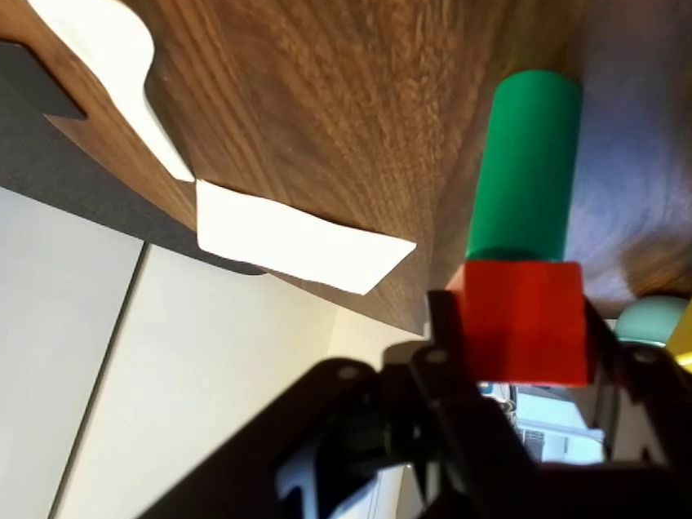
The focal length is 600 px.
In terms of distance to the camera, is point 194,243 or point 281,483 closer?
point 281,483

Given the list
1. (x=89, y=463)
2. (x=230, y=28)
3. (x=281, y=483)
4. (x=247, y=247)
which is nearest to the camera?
(x=281, y=483)

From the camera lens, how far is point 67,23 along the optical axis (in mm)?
205

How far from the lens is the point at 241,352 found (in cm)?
160.1

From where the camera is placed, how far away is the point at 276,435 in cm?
10.1

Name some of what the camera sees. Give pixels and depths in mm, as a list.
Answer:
- green cylinder [527, 165]: 170 mm

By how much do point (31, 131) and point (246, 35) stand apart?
1.17m

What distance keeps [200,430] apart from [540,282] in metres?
1.50

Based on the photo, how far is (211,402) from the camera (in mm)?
1547

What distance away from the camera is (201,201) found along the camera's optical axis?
350 mm

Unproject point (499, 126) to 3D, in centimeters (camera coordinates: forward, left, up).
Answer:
(18.3, -4.7, 4.1)

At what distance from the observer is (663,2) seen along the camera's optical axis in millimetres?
148

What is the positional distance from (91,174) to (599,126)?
124.6 cm

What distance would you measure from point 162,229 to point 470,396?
1366 millimetres

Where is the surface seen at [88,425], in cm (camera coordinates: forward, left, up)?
(143.6, 59.2, -38.5)

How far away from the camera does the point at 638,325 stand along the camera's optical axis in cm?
31.8

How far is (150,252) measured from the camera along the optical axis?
1.54 m

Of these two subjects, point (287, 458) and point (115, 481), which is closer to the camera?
point (287, 458)
